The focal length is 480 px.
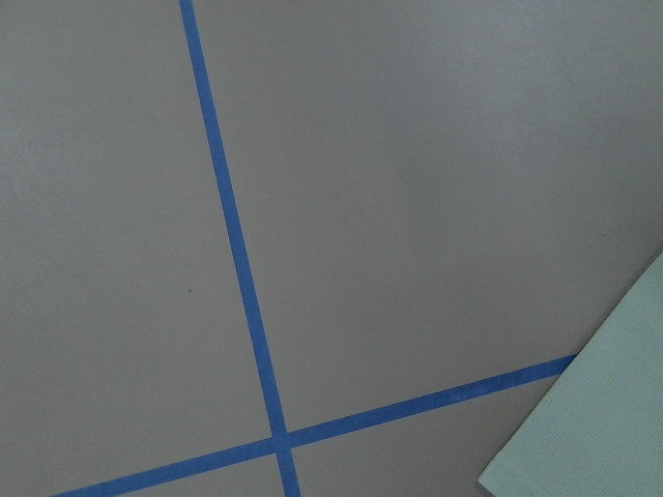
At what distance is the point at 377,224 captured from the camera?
13.61 inches

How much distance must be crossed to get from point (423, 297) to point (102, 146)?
0.849 feet

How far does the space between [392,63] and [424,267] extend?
0.162 m

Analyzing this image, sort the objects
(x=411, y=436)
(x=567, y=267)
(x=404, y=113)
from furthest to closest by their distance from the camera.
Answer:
(x=404, y=113)
(x=567, y=267)
(x=411, y=436)

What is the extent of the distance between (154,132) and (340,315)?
193mm

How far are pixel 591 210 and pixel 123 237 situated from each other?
33.6 centimetres

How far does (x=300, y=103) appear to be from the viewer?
36.5 centimetres

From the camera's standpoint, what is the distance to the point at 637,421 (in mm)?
315

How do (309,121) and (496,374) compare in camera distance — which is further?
(309,121)

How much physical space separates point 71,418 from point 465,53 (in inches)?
15.22

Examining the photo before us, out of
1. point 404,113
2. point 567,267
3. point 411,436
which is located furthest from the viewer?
point 404,113

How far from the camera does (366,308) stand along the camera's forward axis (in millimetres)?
333

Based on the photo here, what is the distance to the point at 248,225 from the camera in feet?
1.131

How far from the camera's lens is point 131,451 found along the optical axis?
312 millimetres

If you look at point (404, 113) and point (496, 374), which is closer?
point (496, 374)

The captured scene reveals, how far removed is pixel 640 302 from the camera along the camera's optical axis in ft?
1.090

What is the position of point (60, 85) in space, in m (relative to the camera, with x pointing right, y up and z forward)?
(-0.207, 0.127, 0.367)

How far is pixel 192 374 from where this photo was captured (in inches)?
12.69

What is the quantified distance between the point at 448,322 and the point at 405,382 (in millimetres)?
50

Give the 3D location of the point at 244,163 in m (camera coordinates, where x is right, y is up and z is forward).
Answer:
(-0.064, 0.065, 0.355)

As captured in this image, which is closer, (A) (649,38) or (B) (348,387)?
(B) (348,387)

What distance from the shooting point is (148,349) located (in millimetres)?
326

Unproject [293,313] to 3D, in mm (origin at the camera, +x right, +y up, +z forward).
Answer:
(-26, -43, 332)
